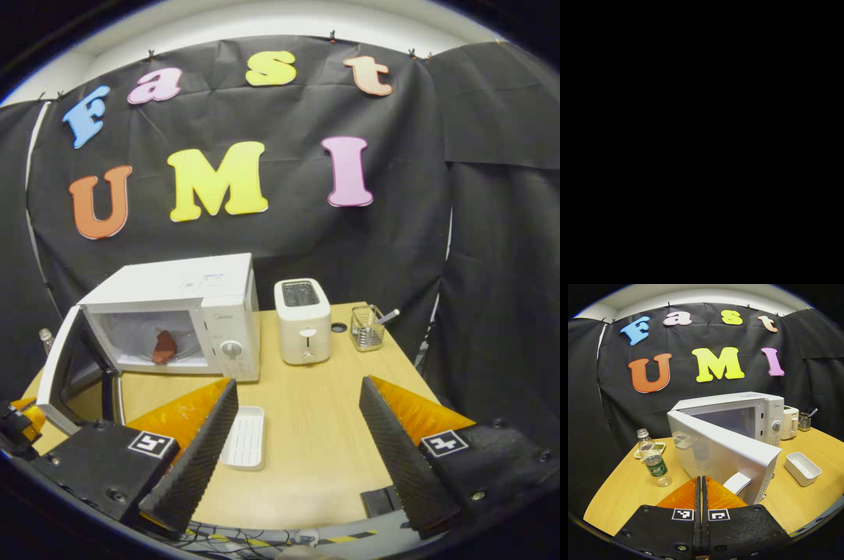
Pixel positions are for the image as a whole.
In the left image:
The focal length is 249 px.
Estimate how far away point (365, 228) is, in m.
0.894
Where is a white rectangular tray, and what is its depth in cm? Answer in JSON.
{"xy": [245, 438], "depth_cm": 38.4}
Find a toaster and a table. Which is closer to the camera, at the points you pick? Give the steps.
Toaster: pixel (301, 321), depth ≈ 56.2 cm
Table: pixel (318, 404), depth ≈ 48.3 cm
Depths: 48.3 < 56.2
Closer to the camera: table
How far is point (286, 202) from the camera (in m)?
0.846
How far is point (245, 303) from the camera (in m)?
0.474
